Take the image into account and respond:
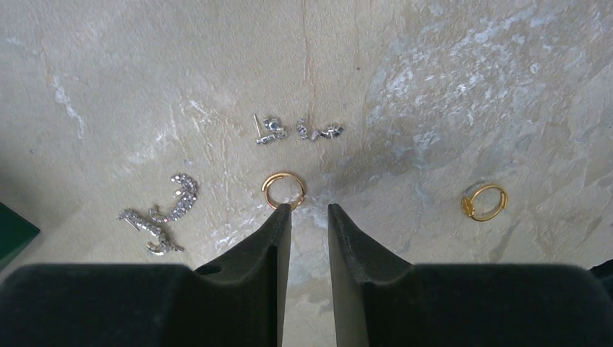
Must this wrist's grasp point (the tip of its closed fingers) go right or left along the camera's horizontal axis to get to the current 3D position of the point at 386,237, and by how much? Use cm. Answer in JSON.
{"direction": "right", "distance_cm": 4.3}

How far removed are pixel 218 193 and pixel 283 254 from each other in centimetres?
7.5

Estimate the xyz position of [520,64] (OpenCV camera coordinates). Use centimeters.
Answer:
(9.3, -5.1, 13.9)

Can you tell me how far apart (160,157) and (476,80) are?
15.7cm

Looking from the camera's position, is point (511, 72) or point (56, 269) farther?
point (511, 72)

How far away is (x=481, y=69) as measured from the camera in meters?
0.140

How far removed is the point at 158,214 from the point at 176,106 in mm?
61

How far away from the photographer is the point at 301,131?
0.150 metres

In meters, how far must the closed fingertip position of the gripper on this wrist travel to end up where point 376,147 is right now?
0.045

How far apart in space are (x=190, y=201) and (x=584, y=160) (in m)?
0.204

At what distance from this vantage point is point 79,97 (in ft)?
0.485

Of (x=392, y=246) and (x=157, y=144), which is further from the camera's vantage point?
(x=392, y=246)

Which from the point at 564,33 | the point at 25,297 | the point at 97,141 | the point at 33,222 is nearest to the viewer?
the point at 25,297

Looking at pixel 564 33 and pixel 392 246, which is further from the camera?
pixel 392 246

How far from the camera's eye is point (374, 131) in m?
0.152

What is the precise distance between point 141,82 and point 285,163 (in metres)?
0.077

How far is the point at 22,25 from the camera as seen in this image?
0.446 ft

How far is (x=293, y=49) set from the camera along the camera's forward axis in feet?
0.453

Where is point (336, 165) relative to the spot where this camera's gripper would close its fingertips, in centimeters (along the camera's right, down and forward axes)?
(1.4, -2.2, 1.0)

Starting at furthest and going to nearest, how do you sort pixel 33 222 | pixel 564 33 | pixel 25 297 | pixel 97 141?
1. pixel 33 222
2. pixel 97 141
3. pixel 564 33
4. pixel 25 297

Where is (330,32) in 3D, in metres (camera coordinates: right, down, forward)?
(0.008, -0.063, 0.135)

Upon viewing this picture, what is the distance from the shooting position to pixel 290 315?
0.202 metres

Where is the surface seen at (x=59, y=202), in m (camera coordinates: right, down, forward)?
(-0.139, 0.013, 0.171)

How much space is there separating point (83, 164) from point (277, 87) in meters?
0.110

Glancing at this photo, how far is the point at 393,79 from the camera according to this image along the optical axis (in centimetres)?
14.2

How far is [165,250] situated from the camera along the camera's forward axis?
7.17 inches

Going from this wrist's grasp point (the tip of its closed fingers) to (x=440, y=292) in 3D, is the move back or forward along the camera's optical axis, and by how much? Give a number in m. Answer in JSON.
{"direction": "back", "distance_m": 0.117}
